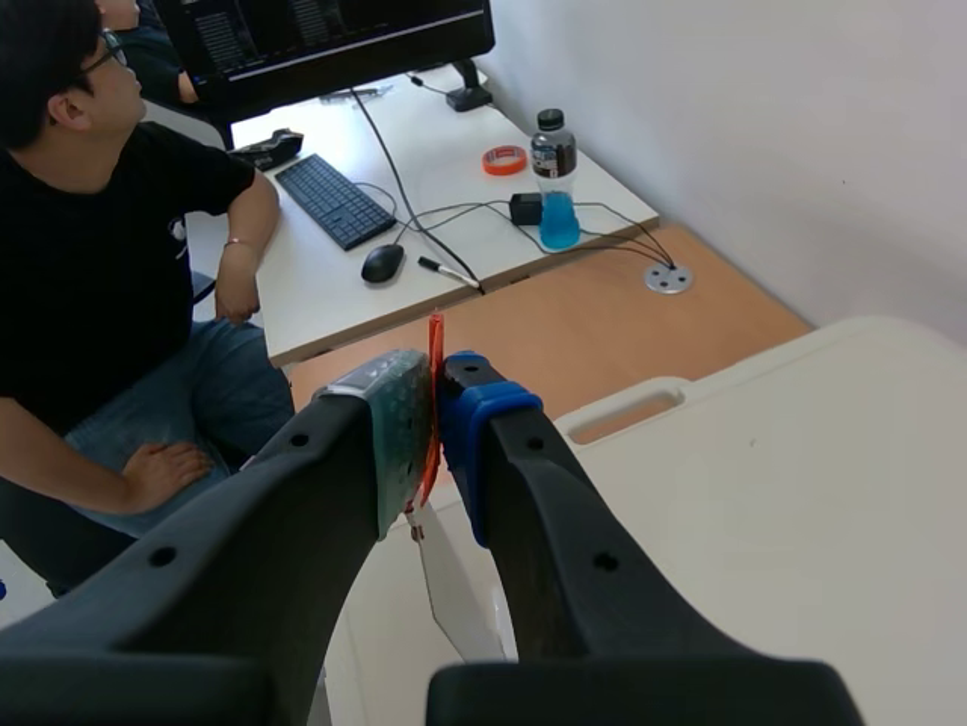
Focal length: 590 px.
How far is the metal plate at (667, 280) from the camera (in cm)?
89.1
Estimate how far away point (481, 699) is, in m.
0.041
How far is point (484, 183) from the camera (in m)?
1.192
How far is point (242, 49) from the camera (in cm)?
111.4
